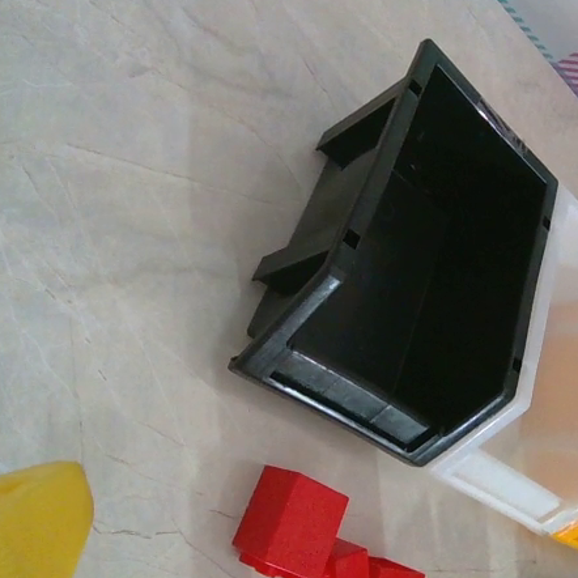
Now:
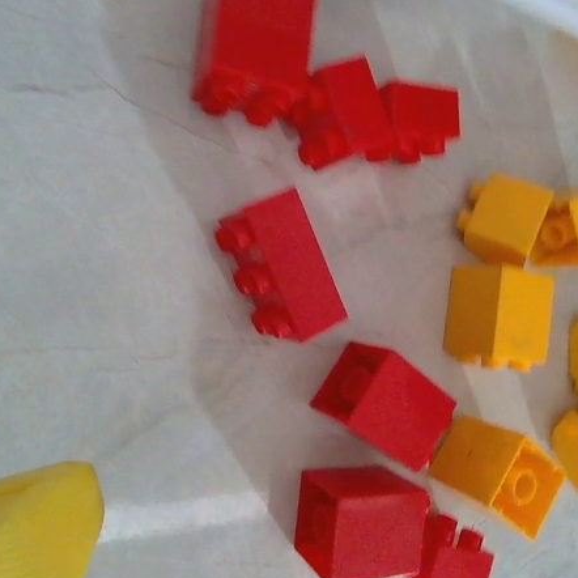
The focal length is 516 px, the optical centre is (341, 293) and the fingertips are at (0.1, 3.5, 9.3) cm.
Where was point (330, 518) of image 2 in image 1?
out of view
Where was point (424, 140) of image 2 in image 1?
out of view
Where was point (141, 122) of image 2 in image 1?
[192, 562]
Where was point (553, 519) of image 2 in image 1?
out of view
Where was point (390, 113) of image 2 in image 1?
out of view
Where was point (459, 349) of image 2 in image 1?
out of view
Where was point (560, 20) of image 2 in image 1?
[504, 513]
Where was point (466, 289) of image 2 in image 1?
out of view
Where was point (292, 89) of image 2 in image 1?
out of view
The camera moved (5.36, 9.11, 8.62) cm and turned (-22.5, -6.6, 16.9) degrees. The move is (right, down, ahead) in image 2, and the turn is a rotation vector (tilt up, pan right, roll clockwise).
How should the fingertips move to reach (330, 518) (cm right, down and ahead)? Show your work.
In image 1: out of view, so can't triangulate
Estimated depth: about 17.8 cm
Right of the camera = (x - centre x) * depth / focal length = (330 - 341) * 17.8 / 516 = -0.4 cm
Down from the camera = (y - centre y) * depth / focal length = (518 - 293) * 17.8 / 516 = 7.8 cm
From the fingertips = (right, down, depth) - fingertips = (-0.4, 7.8, 17.8) - (0.1, 3.5, 9.3) = (-0.5, 4.3, 8.5) cm
Would closing now pinch that exact spot? no
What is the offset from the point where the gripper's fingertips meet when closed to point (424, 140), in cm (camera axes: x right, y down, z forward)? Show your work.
In image 1: out of view, so can't triangulate
Estimated depth: about 19.4 cm
Right of the camera = (x - centre x) * depth / focal length = (424 - 341) * 19.4 / 516 = 3.1 cm
Down from the camera = (y - centre y) * depth / focal length = (140 - 293) * 19.4 / 516 = -5.8 cm
From the fingertips = (right, down, depth) - fingertips = (3.1, -5.8, 19.4) - (0.1, 3.5, 9.3) = (3.0, -9.3, 10.1) cm
Would closing now pinch that exact spot? no
